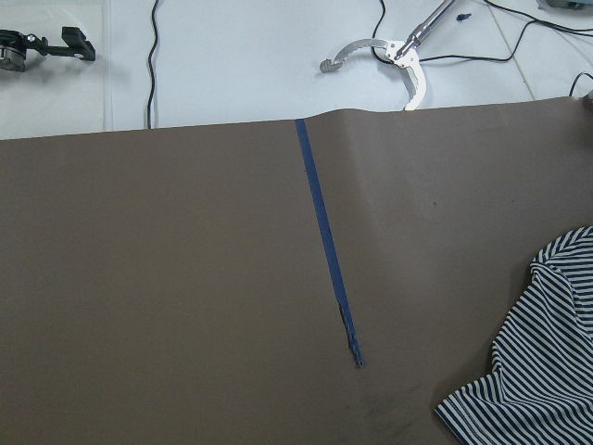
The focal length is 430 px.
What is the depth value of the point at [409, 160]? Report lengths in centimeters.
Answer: Roughly 46.0 cm.
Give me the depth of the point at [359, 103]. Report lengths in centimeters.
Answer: Its depth is about 61.5 cm.
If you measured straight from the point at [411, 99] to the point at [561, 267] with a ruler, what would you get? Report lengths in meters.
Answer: Around 0.306 m, point to point.
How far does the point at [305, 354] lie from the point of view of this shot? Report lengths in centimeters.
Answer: Its depth is about 36.7 cm.
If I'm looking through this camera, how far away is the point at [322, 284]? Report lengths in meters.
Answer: About 0.393 m.
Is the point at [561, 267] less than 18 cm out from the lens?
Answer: no
